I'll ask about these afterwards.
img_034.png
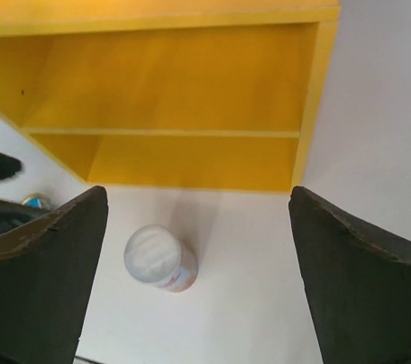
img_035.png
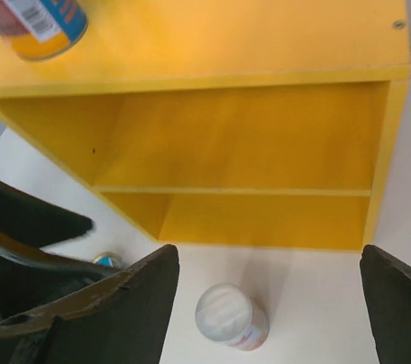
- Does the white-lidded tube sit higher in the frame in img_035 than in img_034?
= no
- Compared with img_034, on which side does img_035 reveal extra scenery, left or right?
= left
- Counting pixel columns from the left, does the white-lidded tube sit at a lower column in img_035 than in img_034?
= no
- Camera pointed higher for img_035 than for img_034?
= yes
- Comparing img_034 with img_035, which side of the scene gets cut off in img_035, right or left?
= right
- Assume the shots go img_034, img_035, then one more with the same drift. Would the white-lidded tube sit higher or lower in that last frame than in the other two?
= lower
